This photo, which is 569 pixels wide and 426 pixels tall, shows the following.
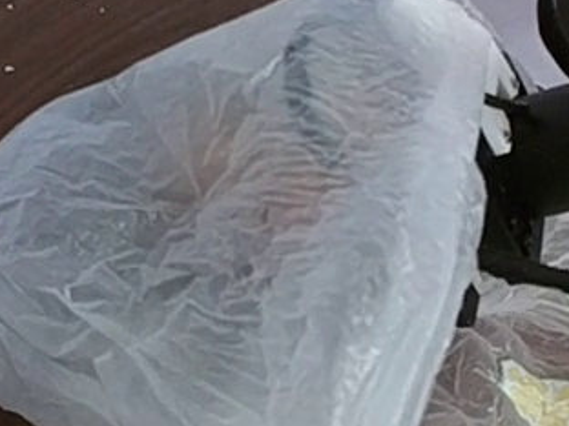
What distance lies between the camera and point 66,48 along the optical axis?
45.9 centimetres

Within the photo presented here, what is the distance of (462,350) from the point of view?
0.24 m

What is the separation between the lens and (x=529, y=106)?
0.797 ft

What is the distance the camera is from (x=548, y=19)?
0.568 ft

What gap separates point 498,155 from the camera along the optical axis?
242 mm

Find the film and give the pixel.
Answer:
(241, 246)
